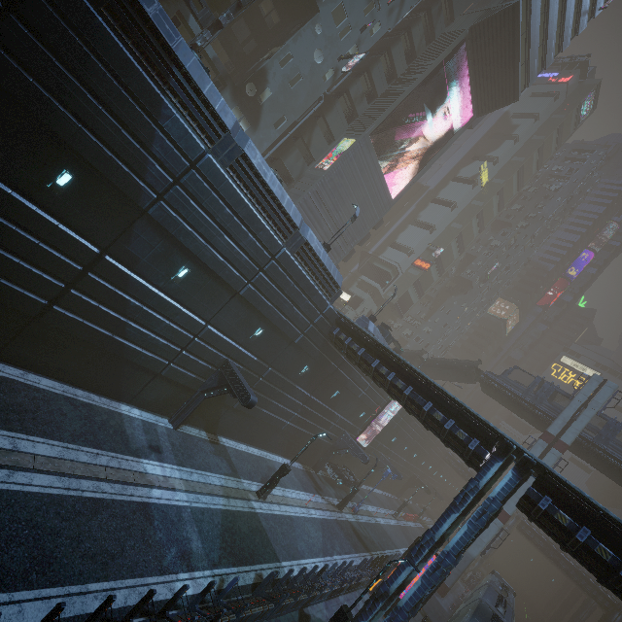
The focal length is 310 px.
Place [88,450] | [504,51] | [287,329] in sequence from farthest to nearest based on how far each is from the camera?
[504,51], [287,329], [88,450]

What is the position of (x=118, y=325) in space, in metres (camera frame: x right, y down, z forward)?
(-8.82, 0.64, 14.22)

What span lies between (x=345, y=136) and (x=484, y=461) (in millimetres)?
30278

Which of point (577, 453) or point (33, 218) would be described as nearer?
point (33, 218)

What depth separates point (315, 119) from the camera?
30.5m

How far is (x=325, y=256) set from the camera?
20.4 m

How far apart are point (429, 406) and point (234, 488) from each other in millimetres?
11953

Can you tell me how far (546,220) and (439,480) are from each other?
203 ft

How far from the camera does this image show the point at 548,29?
108 feet

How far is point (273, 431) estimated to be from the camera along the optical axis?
25.2 m

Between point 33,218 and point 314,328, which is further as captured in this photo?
point 314,328

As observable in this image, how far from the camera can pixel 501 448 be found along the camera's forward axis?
46.6 feet

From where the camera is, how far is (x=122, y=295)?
13758 mm

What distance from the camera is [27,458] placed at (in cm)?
1017

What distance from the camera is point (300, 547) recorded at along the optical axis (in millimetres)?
18203

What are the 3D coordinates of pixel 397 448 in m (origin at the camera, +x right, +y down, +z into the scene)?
(11.94, 19.10, 43.19)

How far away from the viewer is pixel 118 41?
10109 millimetres

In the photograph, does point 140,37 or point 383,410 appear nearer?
point 140,37

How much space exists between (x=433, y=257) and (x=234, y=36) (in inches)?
1741

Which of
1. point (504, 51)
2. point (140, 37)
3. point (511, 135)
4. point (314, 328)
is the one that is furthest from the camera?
point (511, 135)

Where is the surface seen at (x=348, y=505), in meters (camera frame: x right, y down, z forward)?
(3.67, 19.13, 30.53)

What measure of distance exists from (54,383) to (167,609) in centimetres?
1017

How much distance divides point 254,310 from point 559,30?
46.3 m
